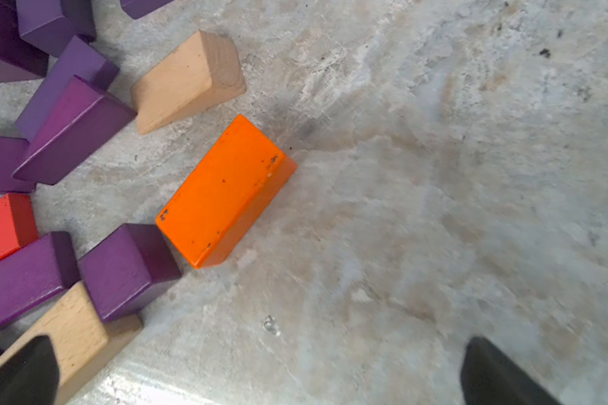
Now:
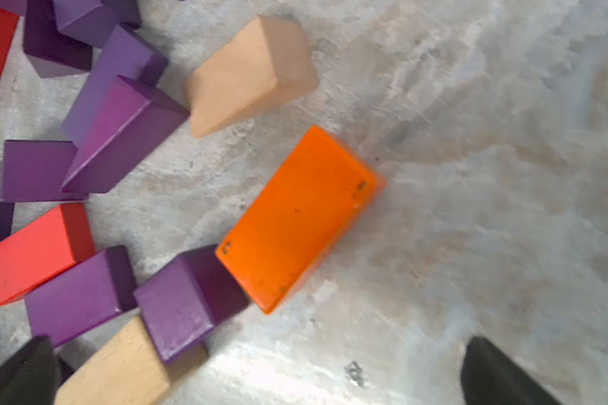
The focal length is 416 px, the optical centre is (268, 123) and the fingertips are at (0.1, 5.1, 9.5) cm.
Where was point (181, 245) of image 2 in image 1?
[123, 228]
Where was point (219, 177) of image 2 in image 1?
[160, 167]
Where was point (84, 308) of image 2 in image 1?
[26, 288]
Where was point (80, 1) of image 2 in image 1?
[42, 13]
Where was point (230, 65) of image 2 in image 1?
[173, 71]
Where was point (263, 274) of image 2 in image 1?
[194, 235]
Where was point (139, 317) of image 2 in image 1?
[81, 284]
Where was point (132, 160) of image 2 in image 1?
[81, 154]
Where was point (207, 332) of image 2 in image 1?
[144, 295]
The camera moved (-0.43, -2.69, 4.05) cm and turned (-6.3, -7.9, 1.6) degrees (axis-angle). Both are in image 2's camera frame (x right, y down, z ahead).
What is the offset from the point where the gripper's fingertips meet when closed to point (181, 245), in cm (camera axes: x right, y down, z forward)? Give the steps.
In image 1: (123, 228)
Lens distortion: small
Corrected for the turn = (123, 228) rotated by (6.3, 7.9, -1.6) degrees = (189, 181)
Parallax in y = 181 - 245 = -64 px
Pixels from centre = 181 - 123 = 58 px
Depth = (focal length × move down - pixels from centre × move ahead) / parallax = (416 × (-2.69) - 58 × 4.05) / (-64) = (-1119.04 - 234.9) / (-64) = -1353.94 / (-64) = 21.2 cm
Right of the camera ≈ -4.4 cm
Down from the camera ≈ 5.8 cm
Offset = (right, down, depth) - fingertips = (-4.4, 5.8, 21.2) - (0.1, 5.1, 9.5) = (-4.5, 0.7, 11.7) cm
Between the fingers? no
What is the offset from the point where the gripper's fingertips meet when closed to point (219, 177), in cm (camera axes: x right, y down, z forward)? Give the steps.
In image 1: (160, 167)
Lens distortion: small
Corrected for the turn = (160, 167) rotated by (6.3, 7.9, -1.6) degrees = (221, 123)
Parallax in y = 123 - 177 = -54 px
Pixels from centre = 123 - 123 = 0 px
Depth = (focal length × move down - pixels from centre × move ahead) / parallax = (416 × (-2.69) - 0 × 4.05) / (-54) = (-1119.04 - 0) / (-54) = -1119.04 / (-54) = 20.7 cm
Right of the camera ≈ -2.4 cm
Down from the camera ≈ 2.5 cm
Offset = (right, down, depth) - fingertips = (-2.4, 2.5, 20.7) - (0.1, 5.1, 9.5) = (-2.5, -2.6, 11.2) cm
Between the fingers? no
